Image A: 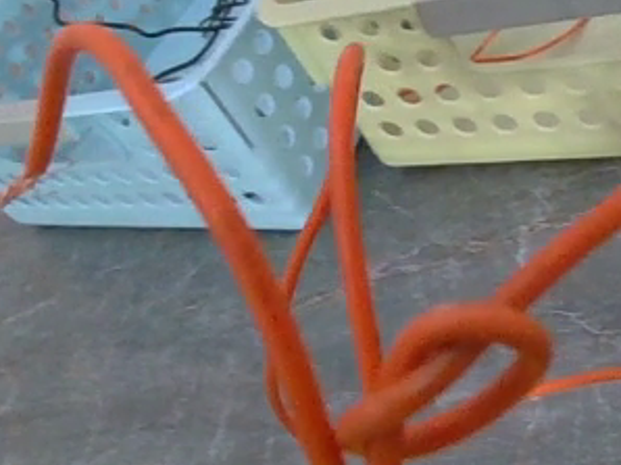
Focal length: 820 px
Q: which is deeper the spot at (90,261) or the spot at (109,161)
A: The spot at (90,261)
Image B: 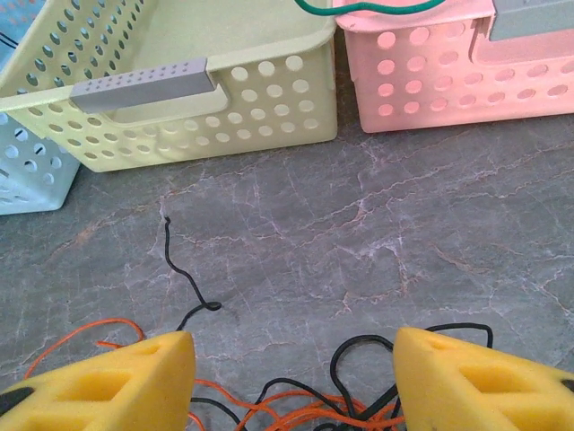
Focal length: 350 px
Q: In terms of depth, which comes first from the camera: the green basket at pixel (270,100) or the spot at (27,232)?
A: The green basket at pixel (270,100)
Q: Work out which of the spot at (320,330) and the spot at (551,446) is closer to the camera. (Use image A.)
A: The spot at (551,446)
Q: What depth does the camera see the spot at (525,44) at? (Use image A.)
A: 12.5 inches
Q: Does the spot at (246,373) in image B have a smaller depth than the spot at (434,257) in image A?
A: Yes
